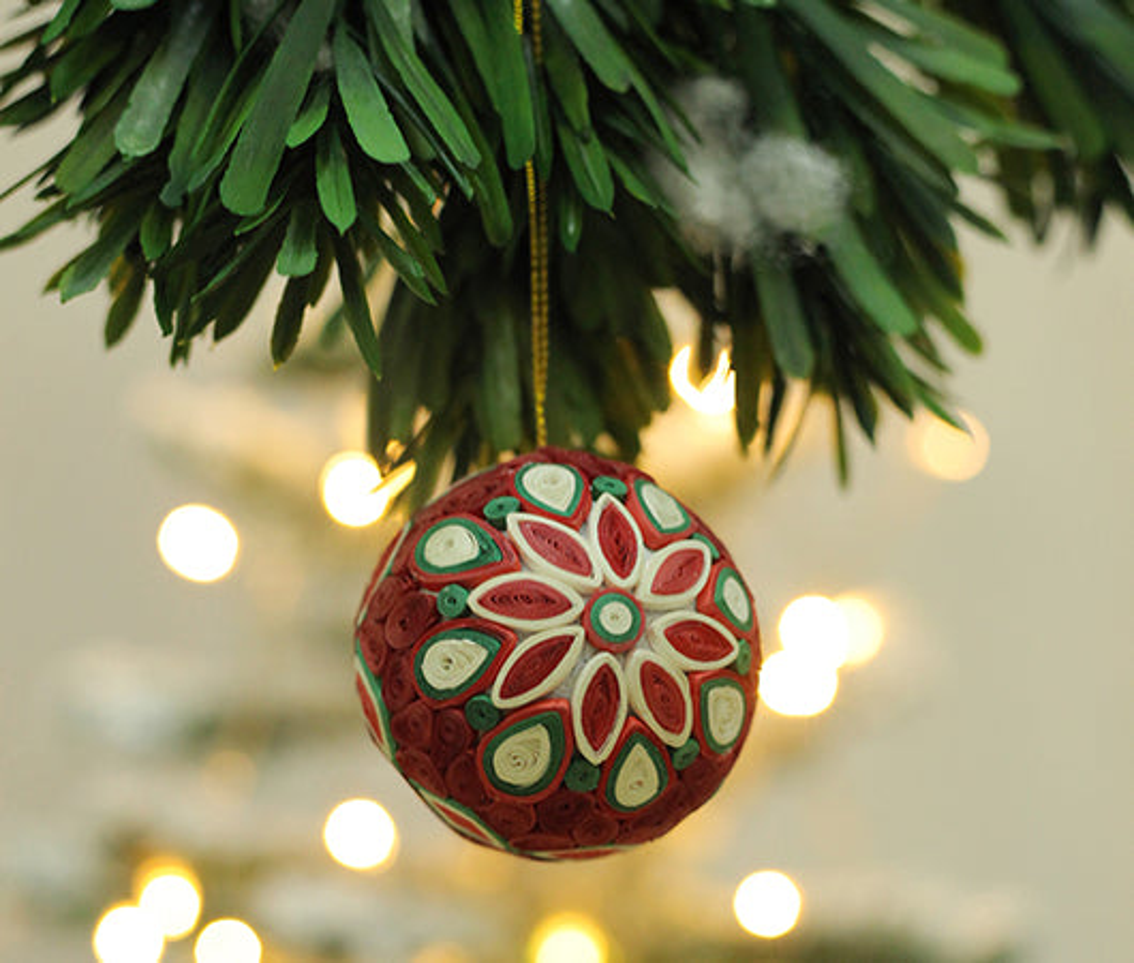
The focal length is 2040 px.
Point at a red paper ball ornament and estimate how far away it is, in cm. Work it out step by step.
Location: (557, 658)
Edge pixels: (437, 499), (681, 816)
Span in pixels = √((681 - 437)² + (816 - 499)²) = 400 px
Actual span ≈ 6.0 cm
Distance = focal length · actual span / span in pixels = 2040 · 6.0 / 400 = 30.6 cm
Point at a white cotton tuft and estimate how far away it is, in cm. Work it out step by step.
Location: (747, 178)
Edge pixels: (675, 99), (826, 232)
Span in pixels = √((826 - 675)² + (232 - 99)²) = 201 px
Actual span ≈ 3.3 cm
Distance = focal length · actual span / span in pixels = 2040 · 3.3 / 201 = 33.5 cm
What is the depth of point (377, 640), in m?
0.309
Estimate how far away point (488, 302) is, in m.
0.344
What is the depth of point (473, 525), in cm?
30.5
